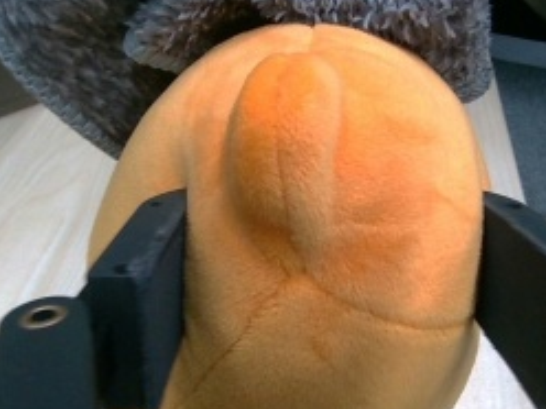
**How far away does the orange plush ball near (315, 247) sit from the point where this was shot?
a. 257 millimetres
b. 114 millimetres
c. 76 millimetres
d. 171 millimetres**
c.

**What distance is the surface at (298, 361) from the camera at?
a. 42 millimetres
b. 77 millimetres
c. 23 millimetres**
b.

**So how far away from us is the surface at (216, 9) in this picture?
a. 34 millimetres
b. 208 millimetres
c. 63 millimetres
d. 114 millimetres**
d.

